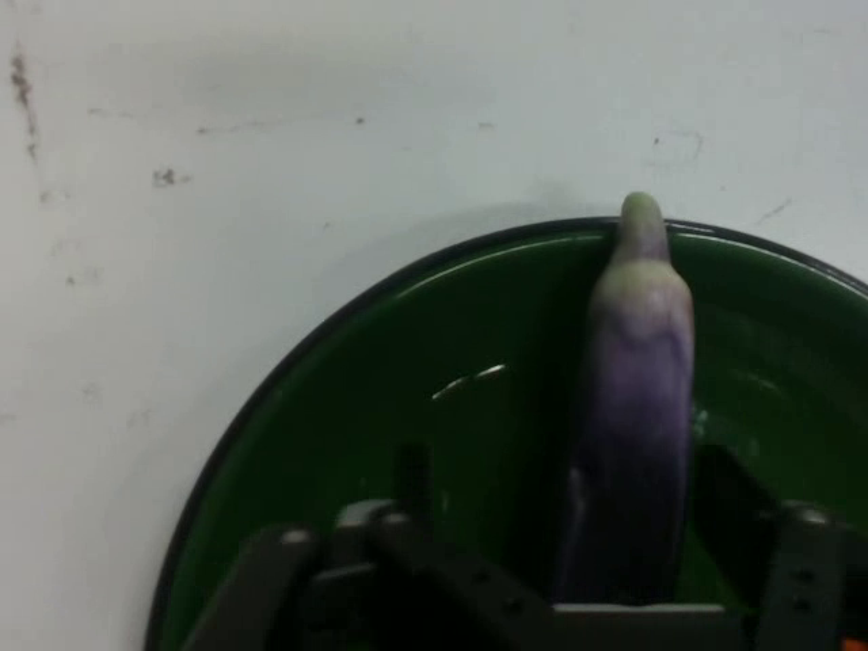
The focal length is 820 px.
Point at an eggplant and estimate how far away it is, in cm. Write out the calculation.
Location: (635, 407)
Edge pixels: (576, 393), (692, 409)
Span in pixels = √((692 − 576)² + (409 − 393)²) = 117 px
Actual span ≈ 2.6 cm
Distance from the camera = focal length × actual span / span in pixels = 820 × 2.6 / 117 = 18.2 cm
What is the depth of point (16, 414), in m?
0.223
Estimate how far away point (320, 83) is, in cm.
25.3
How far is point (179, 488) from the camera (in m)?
0.217
